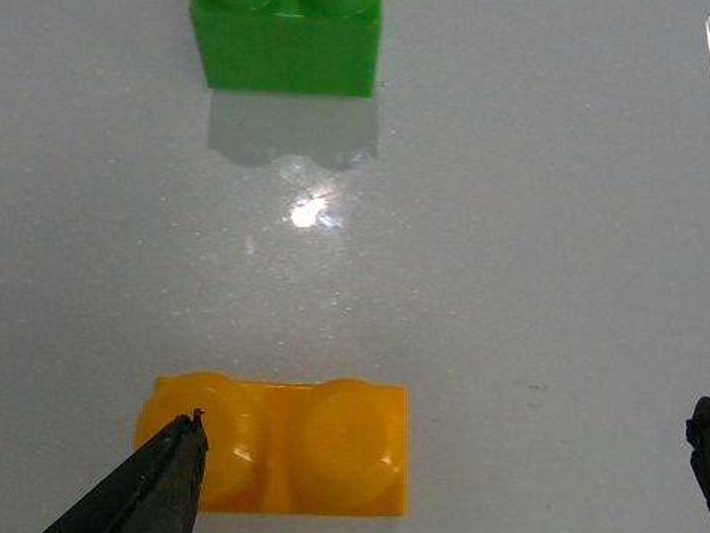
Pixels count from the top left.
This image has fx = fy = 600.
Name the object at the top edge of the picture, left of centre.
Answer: A green toy building block
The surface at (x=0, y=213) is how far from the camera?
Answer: 21.1 cm.
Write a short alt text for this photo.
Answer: Two toy building blocks, one green and one orange-yellow, lie on a shiny grey surface with dark gripper tips at the edges.
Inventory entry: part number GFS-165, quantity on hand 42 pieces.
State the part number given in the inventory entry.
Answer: The part number is GFS-165.
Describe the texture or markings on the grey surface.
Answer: It is smooth and glossy, with small specks scattered over it and a bright spot of reflected light.
